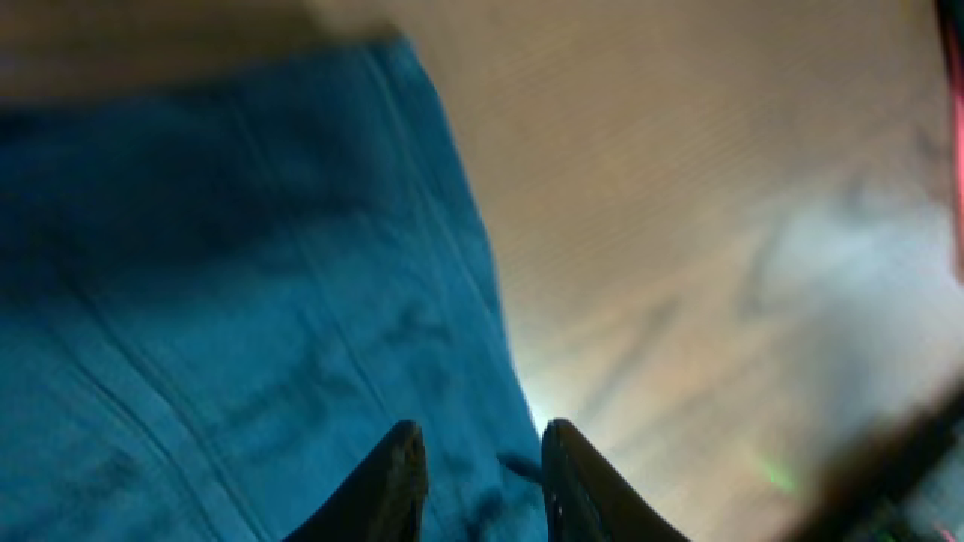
The navy fabric at column 249, row 300 lies ahead of the gripper tips, along the gripper axis, by 8.3 cm.
The left/right displacement of the navy fabric at column 249, row 300 relative to the tool tip is 8.5 cm to the left.
